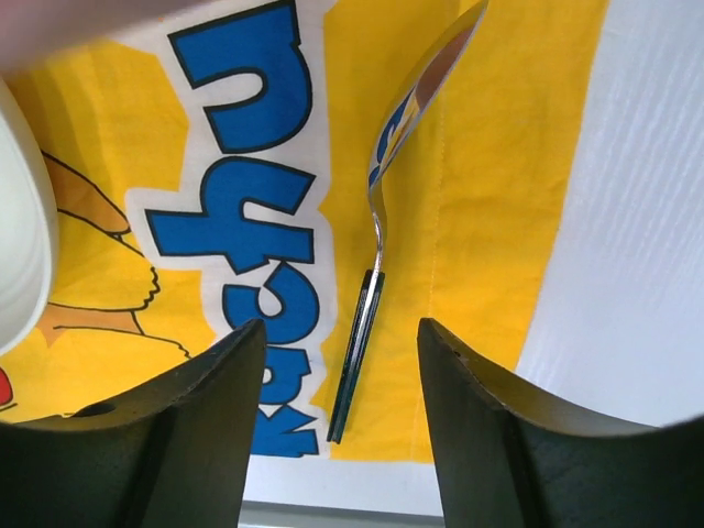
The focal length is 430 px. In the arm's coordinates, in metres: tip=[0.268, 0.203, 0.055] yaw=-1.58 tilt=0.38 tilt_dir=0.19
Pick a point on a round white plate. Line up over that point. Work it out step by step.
Round white plate: at (30, 272)
Spot straight below the gripper: (349, 271)
Gap right in the image ≈ -0.133 m
Gap up in the image ≈ 0.001 m
Image right, in the arm's axes = (cos(yaw), sin(yaw)) = (cos(-1.58), sin(-1.58)) = (-0.009, -1.000)
Image up, in the arm's axes = (-sin(yaw), cos(yaw)) = (1.000, -0.009)
Move = gap right · image right + gap up · image up = -0.133 · (-0.009, -1.000) + 0.001 · (1.000, -0.009) = (0.002, 0.133) m
Goal = tip + move = (0.268, 0.203) + (0.002, 0.133) = (0.270, 0.336) m
Distance to move = √(0.002² + 0.133²) = 0.133 m
Lined up already (within 0.02 m)? 0.133 ≥ 0.02, so no
